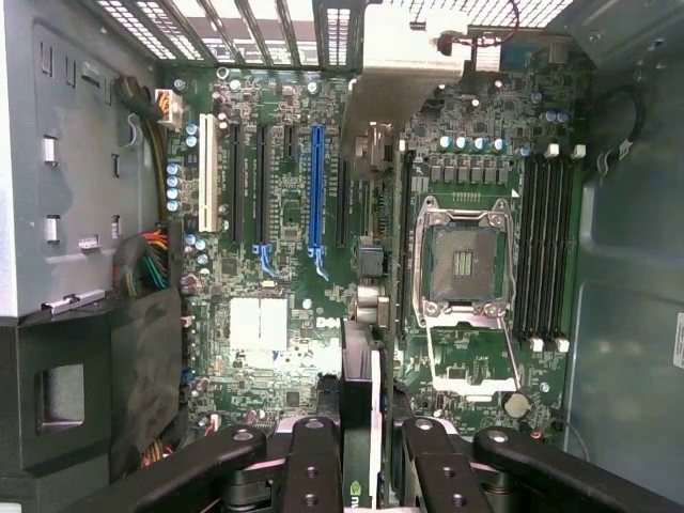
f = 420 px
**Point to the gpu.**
(359, 369)

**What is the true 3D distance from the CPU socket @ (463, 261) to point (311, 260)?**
~11.8 cm.

